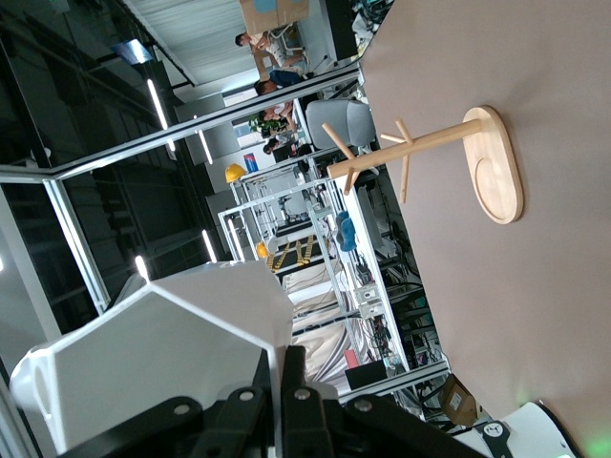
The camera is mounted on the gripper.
Depth check: which is nearer the camera, the cup seen at column 163, row 354 or the spot at pixel column 429, row 281? Answer: the cup seen at column 163, row 354
Depth check: which is nearer the camera, the spot at pixel column 445, row 207 or the spot at pixel column 65, row 441? Answer: the spot at pixel column 65, row 441
Depth check: which is nearer the camera, the spot at pixel column 325, row 411 or the spot at pixel column 512, row 367? Answer: the spot at pixel column 325, row 411
Depth check: which is nearer the camera, the spot at pixel column 70, row 362 or the spot at pixel column 163, row 438? Answer: the spot at pixel column 163, row 438
